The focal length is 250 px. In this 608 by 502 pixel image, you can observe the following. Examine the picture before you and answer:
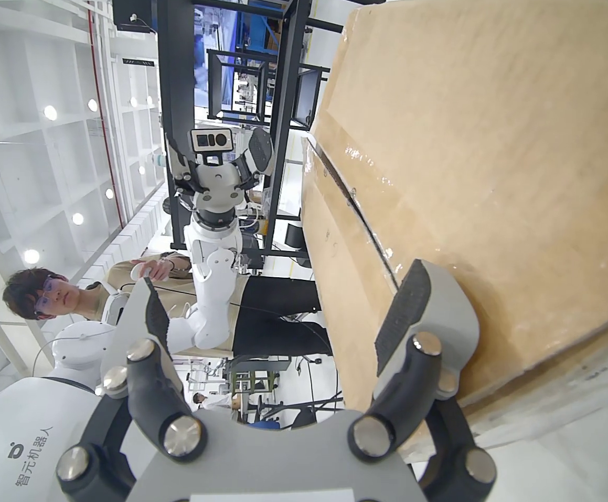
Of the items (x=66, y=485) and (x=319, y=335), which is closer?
(x=66, y=485)

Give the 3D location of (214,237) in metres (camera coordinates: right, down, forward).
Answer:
(-0.152, -0.016, 0.408)

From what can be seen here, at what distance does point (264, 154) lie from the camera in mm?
318

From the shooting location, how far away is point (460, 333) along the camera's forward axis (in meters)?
0.079

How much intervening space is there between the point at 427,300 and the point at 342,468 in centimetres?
5.3

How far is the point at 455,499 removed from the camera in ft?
0.204

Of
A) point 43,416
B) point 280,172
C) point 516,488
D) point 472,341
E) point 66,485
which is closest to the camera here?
point 66,485

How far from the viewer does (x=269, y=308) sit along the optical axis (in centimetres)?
96.5

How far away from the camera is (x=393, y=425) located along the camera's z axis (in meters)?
0.061

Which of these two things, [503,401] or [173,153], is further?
[173,153]

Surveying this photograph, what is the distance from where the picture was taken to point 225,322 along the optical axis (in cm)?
60.5

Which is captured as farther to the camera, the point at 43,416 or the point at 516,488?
the point at 43,416

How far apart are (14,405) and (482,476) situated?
566 mm

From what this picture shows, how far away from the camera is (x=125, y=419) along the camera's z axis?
0.231ft

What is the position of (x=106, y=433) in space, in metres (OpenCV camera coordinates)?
(-0.054, 0.050, 0.063)

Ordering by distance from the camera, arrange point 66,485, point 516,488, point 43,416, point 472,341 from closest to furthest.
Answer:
point 66,485, point 472,341, point 516,488, point 43,416

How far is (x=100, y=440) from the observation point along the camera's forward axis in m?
0.061

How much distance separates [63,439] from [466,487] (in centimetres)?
49.8

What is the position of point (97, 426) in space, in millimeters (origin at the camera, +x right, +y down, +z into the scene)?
(-58, 50, 64)

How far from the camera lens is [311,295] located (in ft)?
3.421

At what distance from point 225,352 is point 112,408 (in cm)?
92.2

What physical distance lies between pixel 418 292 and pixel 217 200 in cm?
31.0

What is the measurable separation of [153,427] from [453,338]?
0.283 feet
